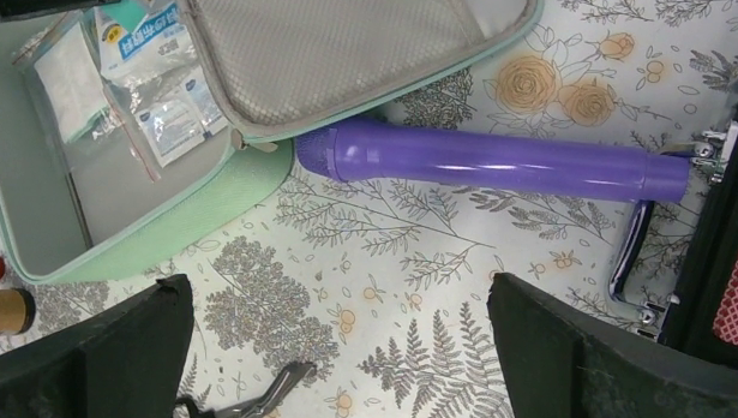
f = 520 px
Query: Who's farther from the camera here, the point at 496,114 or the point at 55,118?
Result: The point at 55,118
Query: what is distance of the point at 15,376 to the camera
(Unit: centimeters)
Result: About 7.3 cm
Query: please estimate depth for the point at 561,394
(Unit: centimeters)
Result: About 10.1 cm
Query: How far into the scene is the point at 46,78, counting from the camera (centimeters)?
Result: About 45.8 cm
